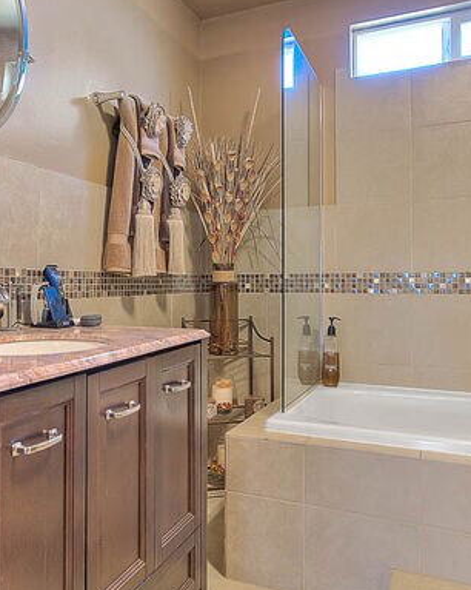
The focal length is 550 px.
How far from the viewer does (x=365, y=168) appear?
9.58ft

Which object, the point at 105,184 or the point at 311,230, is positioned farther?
the point at 311,230

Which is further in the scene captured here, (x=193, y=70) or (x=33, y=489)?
(x=193, y=70)

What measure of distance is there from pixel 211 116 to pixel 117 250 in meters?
1.37

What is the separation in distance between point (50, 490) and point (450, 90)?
263 centimetres

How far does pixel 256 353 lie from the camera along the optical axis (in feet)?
9.78

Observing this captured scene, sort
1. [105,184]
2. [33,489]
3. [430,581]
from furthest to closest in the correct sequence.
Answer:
[105,184] > [430,581] > [33,489]

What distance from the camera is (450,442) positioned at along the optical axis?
1924 mm

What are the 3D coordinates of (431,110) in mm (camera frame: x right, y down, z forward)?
(898, -855, 2849)

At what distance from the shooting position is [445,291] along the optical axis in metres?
2.77

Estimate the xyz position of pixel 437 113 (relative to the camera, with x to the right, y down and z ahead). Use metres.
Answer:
(0.92, -0.84, 2.84)

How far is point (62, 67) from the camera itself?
1.95 meters

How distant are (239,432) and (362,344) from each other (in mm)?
1054

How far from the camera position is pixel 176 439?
146 centimetres

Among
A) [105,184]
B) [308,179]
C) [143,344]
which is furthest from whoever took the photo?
[308,179]

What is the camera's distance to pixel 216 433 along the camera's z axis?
287 centimetres

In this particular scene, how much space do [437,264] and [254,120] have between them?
1196 mm

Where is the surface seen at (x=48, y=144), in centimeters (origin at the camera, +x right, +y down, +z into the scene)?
(-64, -51, 186)

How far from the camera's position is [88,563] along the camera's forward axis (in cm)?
105

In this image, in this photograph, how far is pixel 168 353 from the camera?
1410mm

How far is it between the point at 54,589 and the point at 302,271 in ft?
6.75

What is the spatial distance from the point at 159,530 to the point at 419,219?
2.05 m
